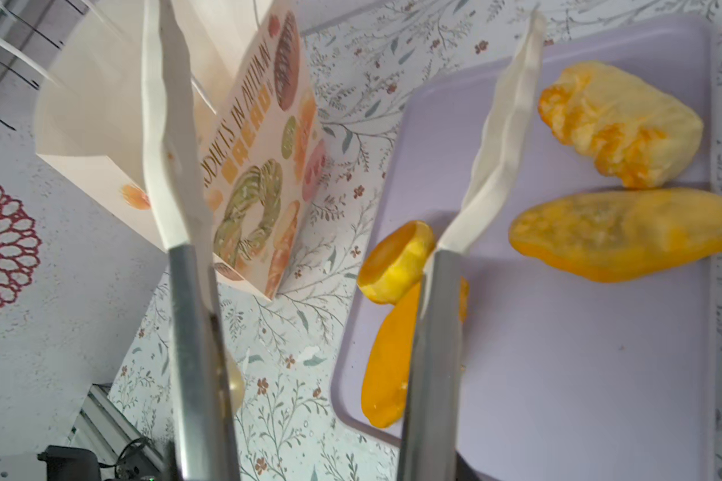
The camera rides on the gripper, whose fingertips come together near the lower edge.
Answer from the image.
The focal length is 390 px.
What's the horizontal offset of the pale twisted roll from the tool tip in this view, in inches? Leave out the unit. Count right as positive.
+8.3
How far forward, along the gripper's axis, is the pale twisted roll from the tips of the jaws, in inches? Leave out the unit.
8.3
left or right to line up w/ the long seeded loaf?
right
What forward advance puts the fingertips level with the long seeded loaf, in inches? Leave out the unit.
6.4
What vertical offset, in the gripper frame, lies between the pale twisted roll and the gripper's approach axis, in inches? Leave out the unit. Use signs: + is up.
+1.6
